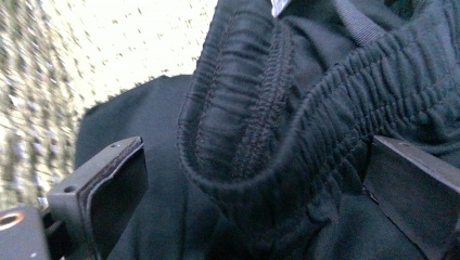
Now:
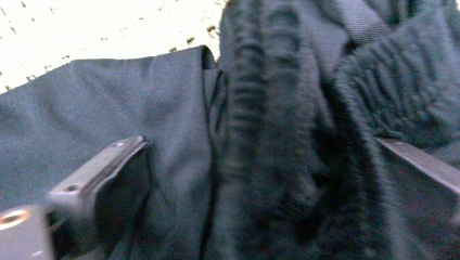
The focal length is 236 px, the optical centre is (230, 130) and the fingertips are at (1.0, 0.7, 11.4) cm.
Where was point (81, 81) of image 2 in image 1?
[159, 93]
